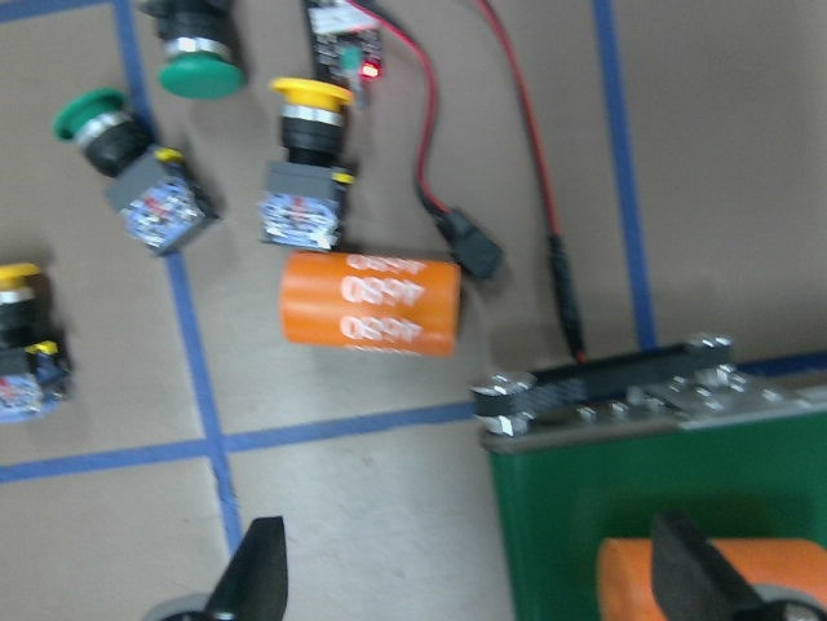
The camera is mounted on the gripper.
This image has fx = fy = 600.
(1) After a 180-degree roll of the camera about its lens axis, is the plain orange cylinder at pixel (x=788, y=563) pictured to the right or left of the green button at pixel (x=197, y=76)?
Solution: left
(2) Looking at the front of a transparency of this image, is the plain orange cylinder at pixel (x=788, y=563) on the left or right of the green button at pixel (x=197, y=76)?
Solution: right
(3) If y counts upward from the bottom of the image, does min(y of the green button at pixel (x=197, y=76), y of the plain orange cylinder at pixel (x=788, y=563)) equal the y of the green button at pixel (x=197, y=76)?
Solution: no
